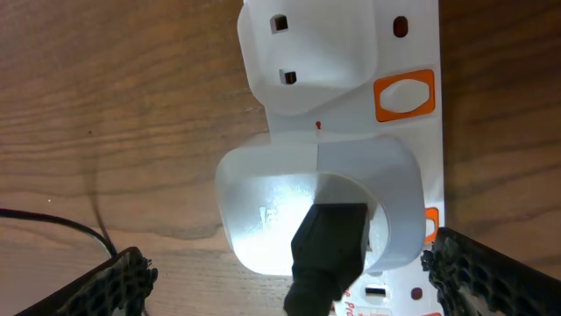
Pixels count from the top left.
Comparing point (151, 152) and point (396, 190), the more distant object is point (151, 152).
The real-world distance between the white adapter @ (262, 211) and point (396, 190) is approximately 3.9 cm.
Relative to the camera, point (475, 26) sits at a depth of 10.5 cm.
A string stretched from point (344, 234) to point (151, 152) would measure 14.2 cm.
